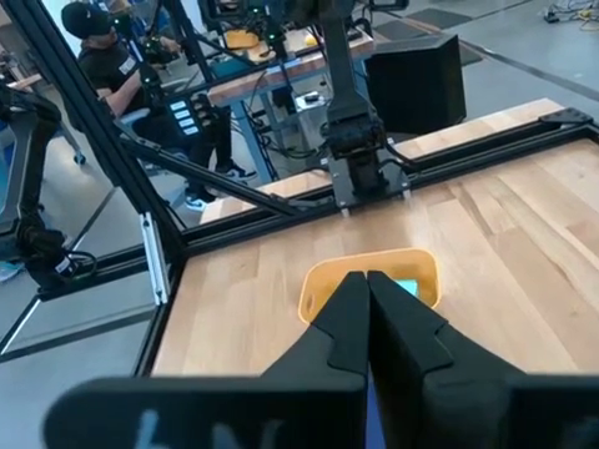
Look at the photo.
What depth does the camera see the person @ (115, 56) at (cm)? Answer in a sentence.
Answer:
The camera is separated from the person @ (115, 56) by 188.2 cm.
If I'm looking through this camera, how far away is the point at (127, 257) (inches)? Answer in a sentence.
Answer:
Looking through the camera, the point at (127, 257) is about 30.3 in away.
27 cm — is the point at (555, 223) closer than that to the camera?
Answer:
no
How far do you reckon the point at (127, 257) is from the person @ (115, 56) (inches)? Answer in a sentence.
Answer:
The vector from the point at (127, 257) to the person @ (115, 56) has a length of 58.5 in.
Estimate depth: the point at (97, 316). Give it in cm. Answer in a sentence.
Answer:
From the lens, the point at (97, 316) is about 218.6 cm away.
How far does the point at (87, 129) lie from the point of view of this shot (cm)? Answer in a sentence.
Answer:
The z-distance from the camera to the point at (87, 129) is 60.1 cm.
